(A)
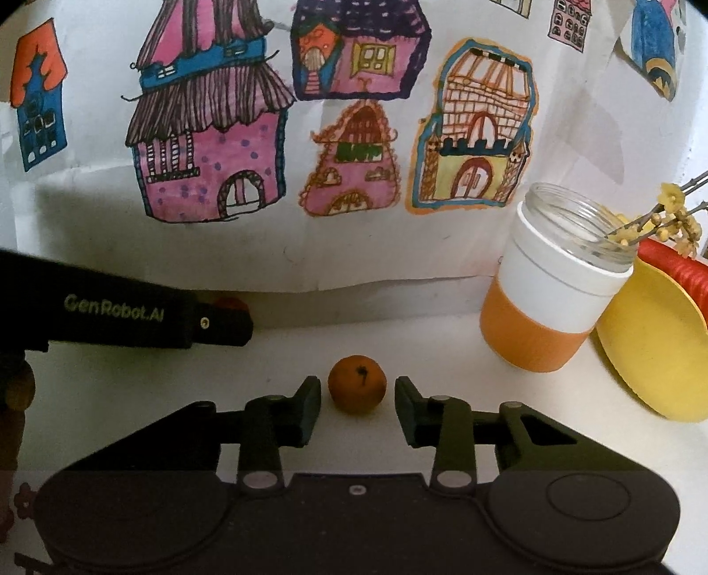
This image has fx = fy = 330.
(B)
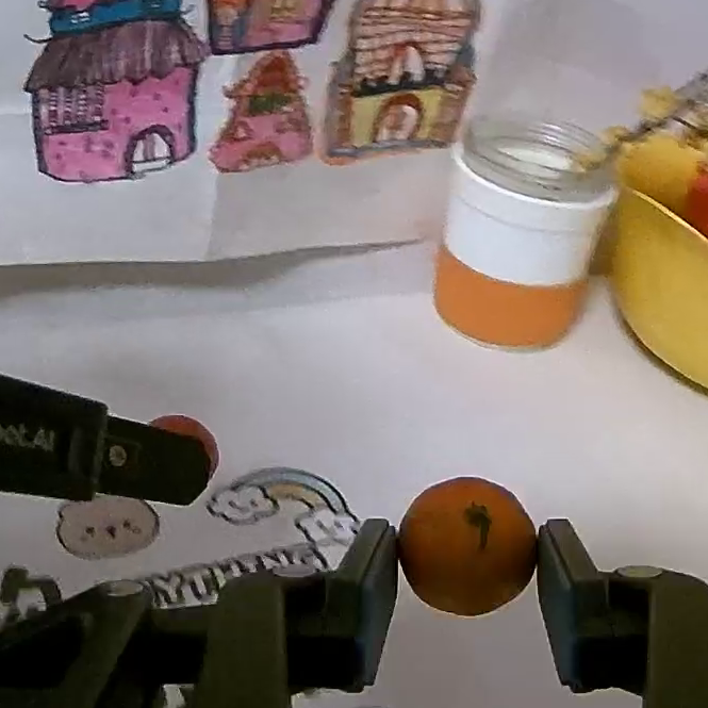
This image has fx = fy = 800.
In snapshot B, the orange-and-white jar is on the right.
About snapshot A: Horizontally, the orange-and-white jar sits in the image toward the right.
